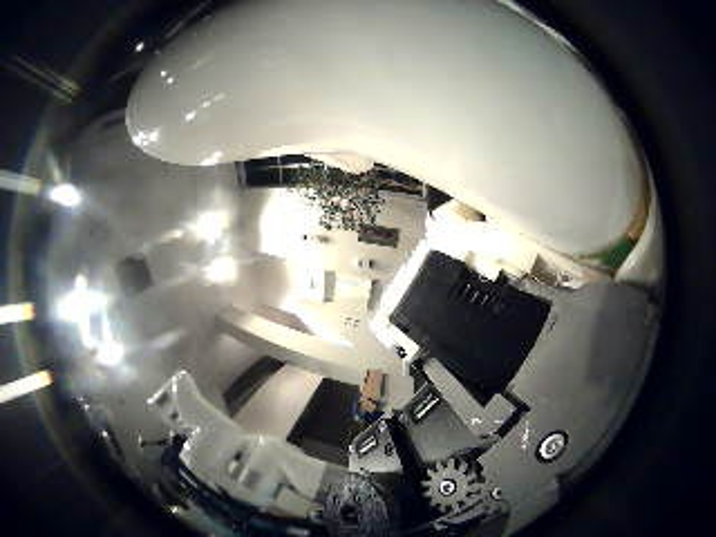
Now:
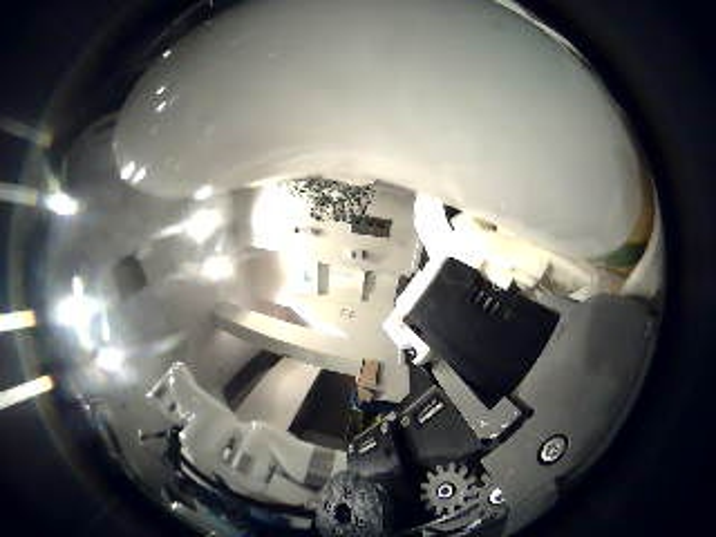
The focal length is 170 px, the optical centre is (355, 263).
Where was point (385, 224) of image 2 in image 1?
[393, 233]
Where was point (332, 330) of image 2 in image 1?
[336, 338]
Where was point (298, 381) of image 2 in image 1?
[299, 389]
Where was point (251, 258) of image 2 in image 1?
[258, 263]
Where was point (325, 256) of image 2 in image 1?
[332, 264]
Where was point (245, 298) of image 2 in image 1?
[249, 303]
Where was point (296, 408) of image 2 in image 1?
[296, 416]
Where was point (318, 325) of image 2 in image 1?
[322, 333]
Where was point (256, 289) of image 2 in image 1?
[261, 295]
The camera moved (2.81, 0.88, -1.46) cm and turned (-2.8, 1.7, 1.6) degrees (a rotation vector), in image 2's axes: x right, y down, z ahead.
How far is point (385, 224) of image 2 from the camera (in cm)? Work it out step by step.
Same point in image 1: (393, 233)
Lens distortion: small
Corrected for the turn = (393, 233) rotated by (2.8, -1.7, -1.6) degrees = (387, 224)
Disparity in x = 387 - 385 = 2 px, too small to triangulate
Depth by eye: about 288.9 cm
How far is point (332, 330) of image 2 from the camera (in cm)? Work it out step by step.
Same point in image 1: (336, 338)
Lens distortion: small
Corrected for the turn = (336, 338) rotated by (2.8, -1.7, -1.6) degrees = (333, 329)
Disparity in x = 333 - 332 = 1 px, too small to triangulate
Depth by eye: about 320.1 cm
